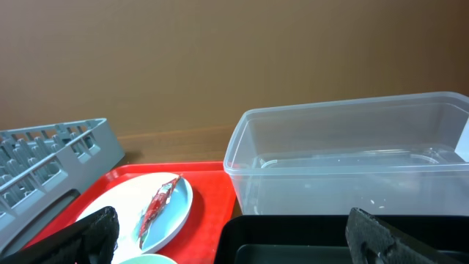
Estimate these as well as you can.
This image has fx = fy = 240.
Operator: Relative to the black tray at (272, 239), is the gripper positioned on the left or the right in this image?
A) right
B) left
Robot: B)
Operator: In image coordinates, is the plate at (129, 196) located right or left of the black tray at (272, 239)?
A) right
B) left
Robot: B)
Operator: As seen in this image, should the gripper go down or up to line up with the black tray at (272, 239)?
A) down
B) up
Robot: A)
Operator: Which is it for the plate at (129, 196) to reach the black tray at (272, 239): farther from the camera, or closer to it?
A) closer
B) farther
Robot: A)
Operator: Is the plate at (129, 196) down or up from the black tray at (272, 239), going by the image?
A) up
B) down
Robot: A)
